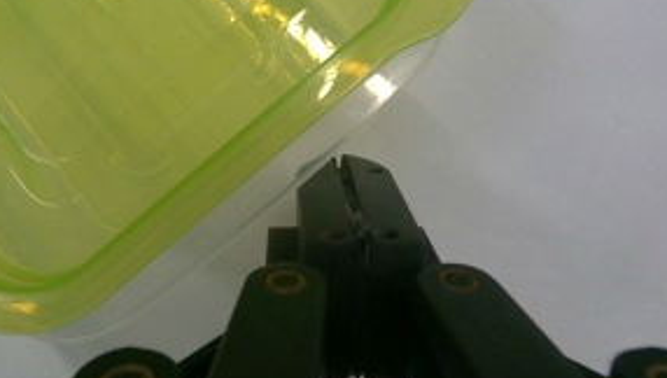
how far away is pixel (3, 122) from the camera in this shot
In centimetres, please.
13.0 centimeters
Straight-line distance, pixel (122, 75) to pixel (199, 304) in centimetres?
6.4 centimeters
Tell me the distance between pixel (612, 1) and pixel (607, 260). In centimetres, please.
7.1 centimeters
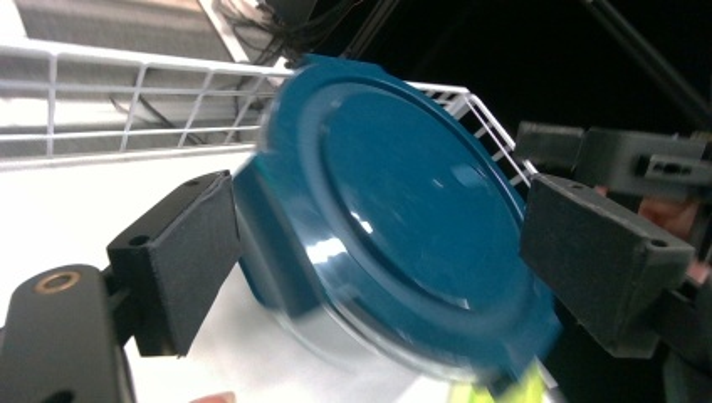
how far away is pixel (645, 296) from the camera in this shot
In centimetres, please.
7.1 centimeters
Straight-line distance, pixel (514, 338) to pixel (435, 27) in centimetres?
141.6 centimeters
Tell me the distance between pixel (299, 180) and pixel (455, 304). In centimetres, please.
7.0 centimeters
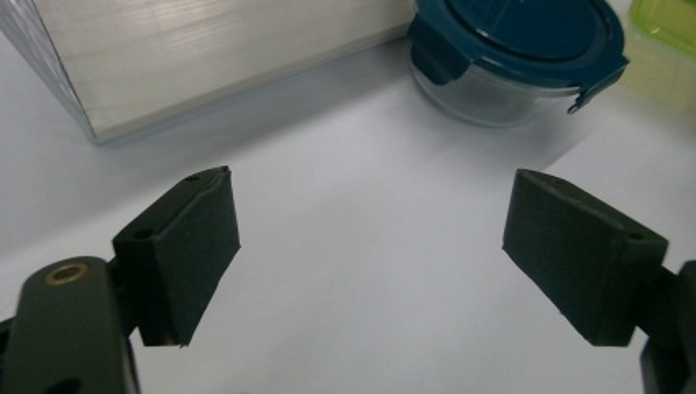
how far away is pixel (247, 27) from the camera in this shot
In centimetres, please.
26.9 centimeters
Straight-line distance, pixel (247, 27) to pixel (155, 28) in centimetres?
6.4 centimeters
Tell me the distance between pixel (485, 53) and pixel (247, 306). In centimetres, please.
19.8 centimeters
